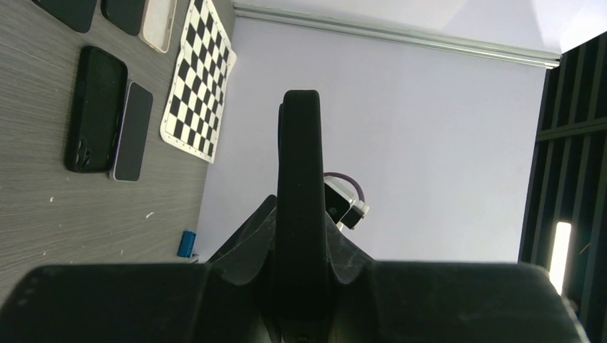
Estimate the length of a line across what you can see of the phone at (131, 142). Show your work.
Actual span ≈ 14.4 cm
Edges: (123, 180), (143, 88)
Span in the image = √((143 - 123)² + (180 - 88)²) = 94 px
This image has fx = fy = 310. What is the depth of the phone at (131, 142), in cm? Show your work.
Distance from the camera = focal length × actual span / span in the image = 310 × 14.4 / 94 = 47.5 cm
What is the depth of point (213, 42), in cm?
74.2
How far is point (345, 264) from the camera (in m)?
0.08
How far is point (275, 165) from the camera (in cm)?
90.4
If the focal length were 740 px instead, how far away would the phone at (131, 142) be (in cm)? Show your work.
Distance from the camera = focal length × actual span / span in the image = 740 × 14.4 / 94 = 113.4 cm
